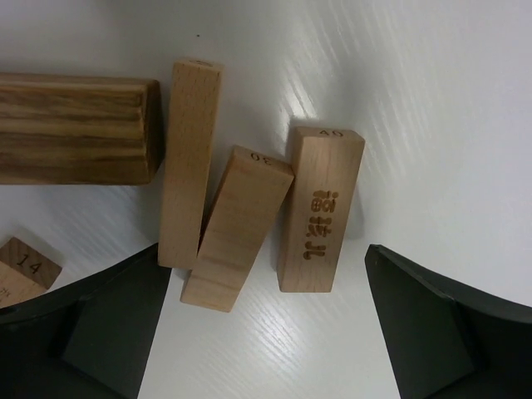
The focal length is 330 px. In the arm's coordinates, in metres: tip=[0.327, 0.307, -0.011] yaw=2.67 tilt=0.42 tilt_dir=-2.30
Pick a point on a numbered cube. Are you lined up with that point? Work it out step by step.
Numbered cube: pixel (28, 273)
Where the gripper would land: (264, 242)
Offset right in the image ≈ -0.100 m
Offset up in the image ≈ -0.002 m
Image right, in the arm's axes = (cos(yaw), sin(yaw)) = (cos(2.67), sin(2.67)) = (-0.891, 0.454)
Image up, in the arm's axes = (-sin(yaw), cos(yaw)) = (-0.454, -0.891)
Move = offset right × image right + offset up × image up = -0.100 × (-0.891, 0.454) + (-0.002) × (-0.454, -0.891) = (0.090, -0.044) m
Target = tip + move = (0.327, 0.307) + (0.090, -0.044) = (0.417, 0.263) m
Distance to move = √(0.090² + (-0.044)²) = 0.100 m
Lined up (within 0.02 m)? 0.100 ≥ 0.02, so no
